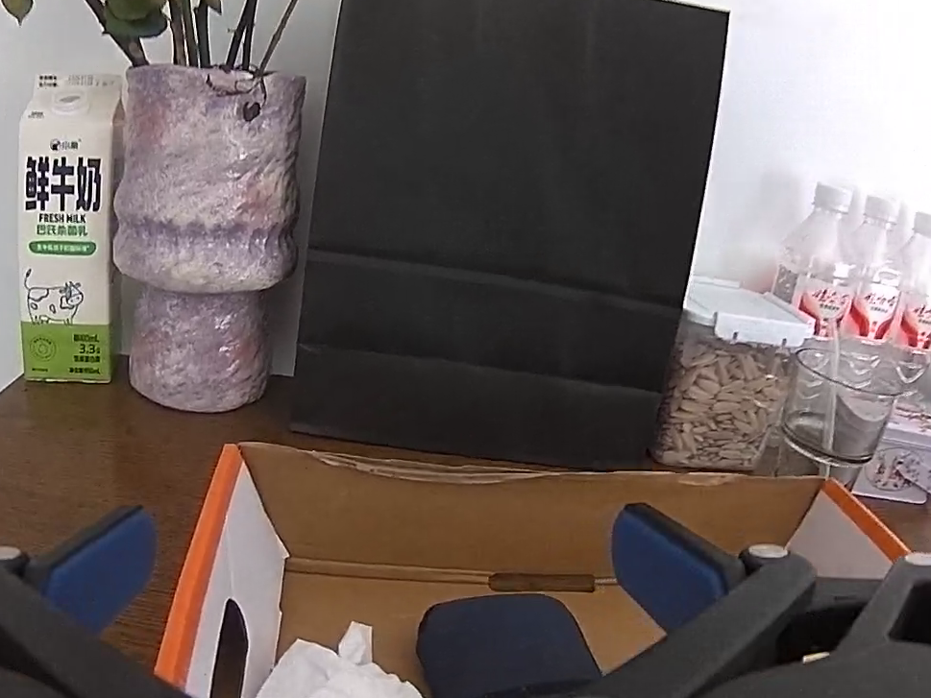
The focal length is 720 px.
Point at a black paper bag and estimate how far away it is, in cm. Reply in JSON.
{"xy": [516, 133], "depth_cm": 44.1}
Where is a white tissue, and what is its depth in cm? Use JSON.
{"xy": [307, 675], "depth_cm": 24.7}
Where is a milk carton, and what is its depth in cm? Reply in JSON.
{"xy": [67, 138], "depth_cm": 46.6}
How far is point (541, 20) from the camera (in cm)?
42.2
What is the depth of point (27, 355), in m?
0.510
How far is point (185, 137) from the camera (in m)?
0.433
